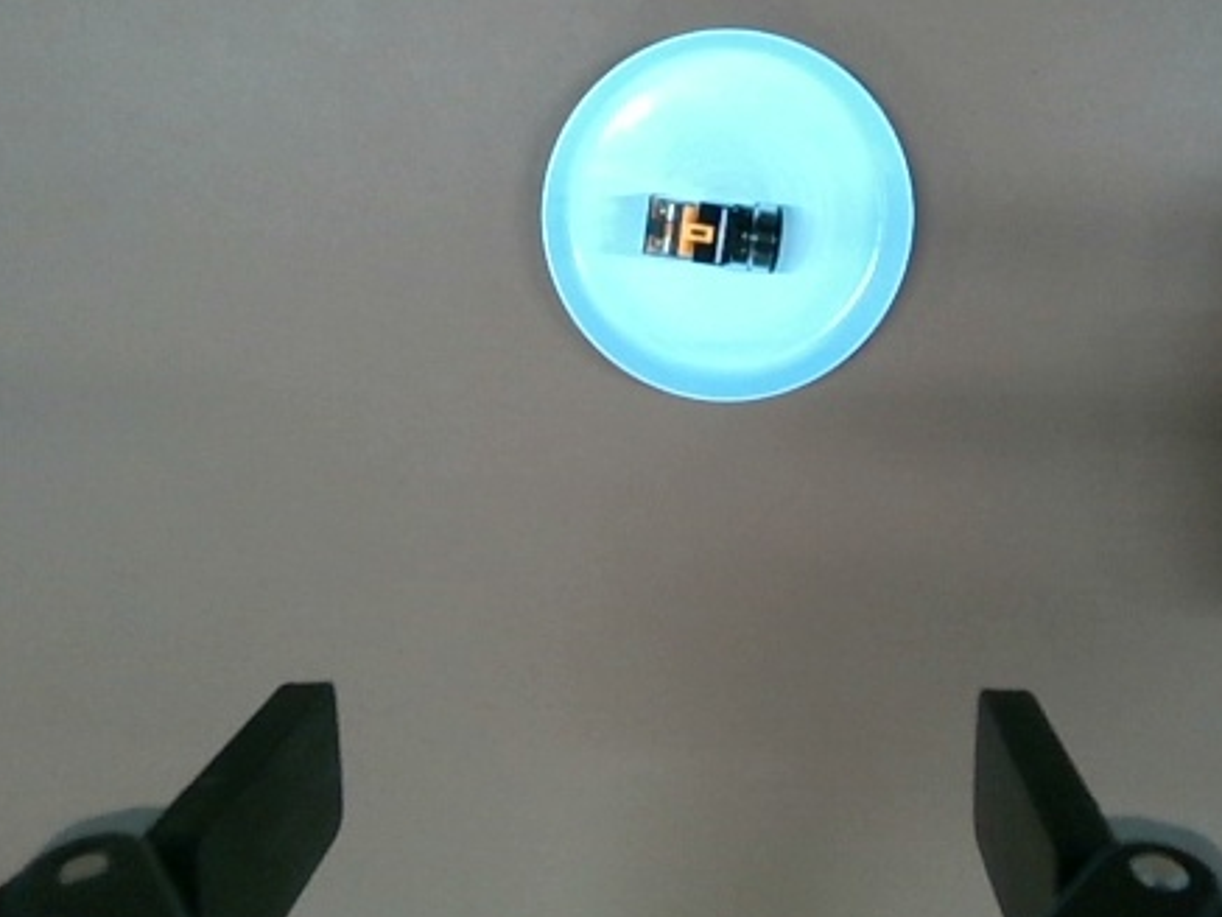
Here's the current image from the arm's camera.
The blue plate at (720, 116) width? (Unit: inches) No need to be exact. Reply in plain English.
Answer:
The width of the blue plate at (720, 116) is 7 in.
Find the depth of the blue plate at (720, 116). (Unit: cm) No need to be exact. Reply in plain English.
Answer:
The camera sees the blue plate at (720, 116) at a depth of 55 cm.
